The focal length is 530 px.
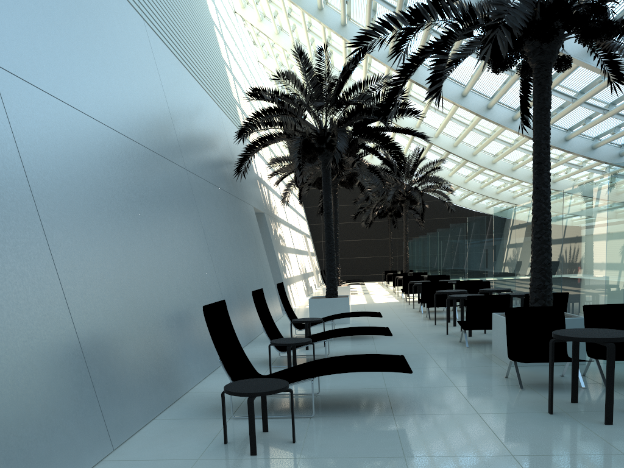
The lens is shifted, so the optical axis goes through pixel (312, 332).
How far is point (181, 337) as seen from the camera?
22.6 feet

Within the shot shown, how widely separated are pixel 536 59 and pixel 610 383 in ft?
16.1

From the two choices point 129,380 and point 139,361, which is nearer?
point 129,380

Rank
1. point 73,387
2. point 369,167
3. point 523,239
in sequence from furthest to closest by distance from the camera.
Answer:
point 369,167
point 523,239
point 73,387

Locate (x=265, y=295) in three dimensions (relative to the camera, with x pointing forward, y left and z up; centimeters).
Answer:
(1373, 119, 97)

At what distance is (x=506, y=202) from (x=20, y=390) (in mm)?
33907

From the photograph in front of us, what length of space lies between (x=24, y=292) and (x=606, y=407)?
15.9ft

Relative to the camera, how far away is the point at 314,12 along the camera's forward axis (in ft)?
59.9

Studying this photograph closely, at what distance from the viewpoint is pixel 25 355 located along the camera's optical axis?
12.2ft

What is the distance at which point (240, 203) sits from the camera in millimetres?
13414

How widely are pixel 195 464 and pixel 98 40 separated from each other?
5.54 m

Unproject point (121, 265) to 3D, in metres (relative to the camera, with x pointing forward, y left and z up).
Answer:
(5.63, 2.02, 0.72)

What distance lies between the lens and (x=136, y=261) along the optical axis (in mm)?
6040

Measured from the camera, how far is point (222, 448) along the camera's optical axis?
4497 mm

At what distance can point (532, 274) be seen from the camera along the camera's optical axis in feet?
25.1

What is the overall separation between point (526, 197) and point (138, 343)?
29294 millimetres

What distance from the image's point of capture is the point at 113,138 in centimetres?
627

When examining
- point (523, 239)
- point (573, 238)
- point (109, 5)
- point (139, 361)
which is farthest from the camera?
point (523, 239)

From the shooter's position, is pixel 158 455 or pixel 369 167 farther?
pixel 369 167

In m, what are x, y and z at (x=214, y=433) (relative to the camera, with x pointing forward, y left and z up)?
(4.92, 0.90, -0.93)

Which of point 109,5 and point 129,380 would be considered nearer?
point 129,380

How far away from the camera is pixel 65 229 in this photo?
468 cm

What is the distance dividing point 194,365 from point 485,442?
13.3 ft
